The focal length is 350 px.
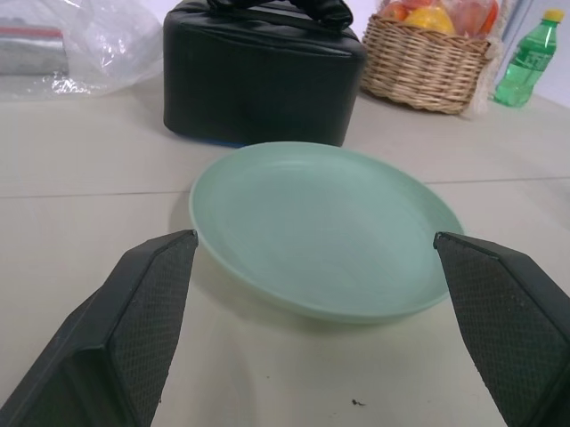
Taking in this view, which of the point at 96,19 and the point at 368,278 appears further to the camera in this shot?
the point at 96,19

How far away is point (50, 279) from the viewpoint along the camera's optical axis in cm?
18.8

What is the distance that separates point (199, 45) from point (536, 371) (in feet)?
1.014

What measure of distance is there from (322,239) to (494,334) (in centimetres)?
17.2

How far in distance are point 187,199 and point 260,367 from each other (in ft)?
0.468

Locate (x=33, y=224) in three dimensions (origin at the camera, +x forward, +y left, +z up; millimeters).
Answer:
(218, 158, -6)

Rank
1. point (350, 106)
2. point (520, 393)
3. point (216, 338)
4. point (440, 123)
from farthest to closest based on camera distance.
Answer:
point (440, 123), point (350, 106), point (216, 338), point (520, 393)

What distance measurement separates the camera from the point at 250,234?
23.6 cm

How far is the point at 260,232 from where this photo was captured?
24.0 centimetres

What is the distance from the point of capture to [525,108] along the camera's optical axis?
655mm

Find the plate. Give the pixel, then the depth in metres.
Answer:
[320,227], 0.257 metres

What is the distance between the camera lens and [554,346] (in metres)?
0.060

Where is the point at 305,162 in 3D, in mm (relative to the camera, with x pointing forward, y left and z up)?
(313, -17, 46)

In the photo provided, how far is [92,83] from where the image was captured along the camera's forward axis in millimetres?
366

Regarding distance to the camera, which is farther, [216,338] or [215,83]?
[215,83]

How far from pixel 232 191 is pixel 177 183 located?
0.047 meters

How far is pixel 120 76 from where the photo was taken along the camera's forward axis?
353mm

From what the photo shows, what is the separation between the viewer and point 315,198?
0.936 feet
